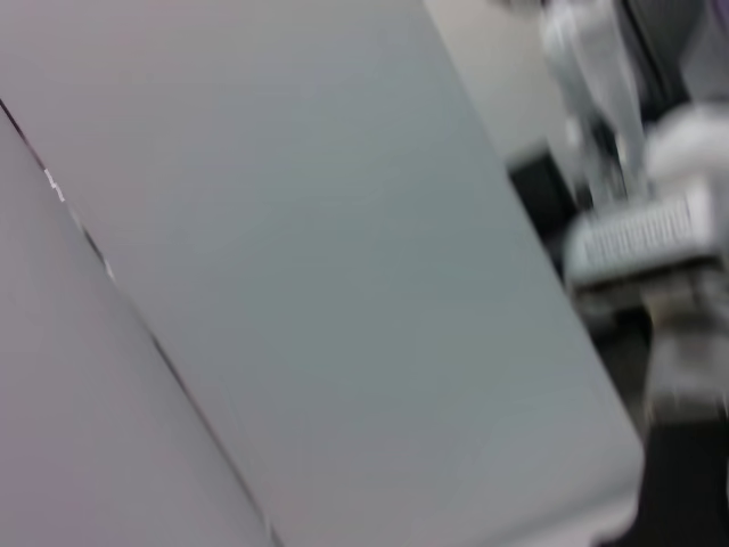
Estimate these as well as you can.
Given the surface at <490, 120> and the surface at <207, 345>, return the one farther from the camera. The surface at <490, 120>, it's more distant.
